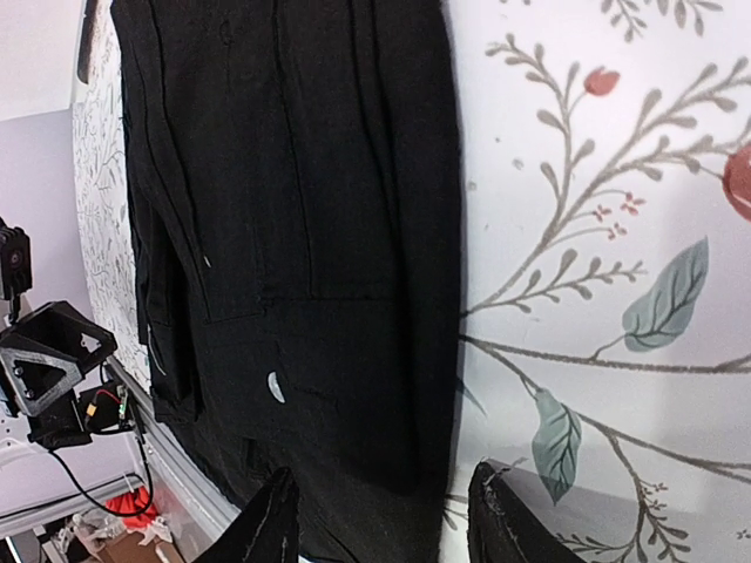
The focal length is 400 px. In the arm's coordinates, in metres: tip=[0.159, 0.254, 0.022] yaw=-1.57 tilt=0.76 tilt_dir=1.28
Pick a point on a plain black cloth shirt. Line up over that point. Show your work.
Plain black cloth shirt: pixel (293, 135)
Spot straight below the gripper: (402, 469)
Error right in the image ≈ -0.040 m
Error up in the image ≈ 0.088 m
Image right, in the arm's axes = (cos(yaw), sin(yaw)) = (cos(-1.57), sin(-1.57)) = (0.001, -1.000)
Image up, in the arm's axes = (-sin(yaw), cos(yaw)) = (1.000, 0.001)
Move = error right * image right + error up * image up = -0.040 * (0.001, -1.000) + 0.088 * (1.000, 0.001) = (0.088, 0.040) m
New position = tip + move = (0.159, 0.254) + (0.088, 0.040) = (0.247, 0.294) m
Length of the move = sqrt(0.088^2 + 0.040^2) = 0.097 m
Lined up to begin with (within 0.02 m)? 0.097 >= 0.02, so no
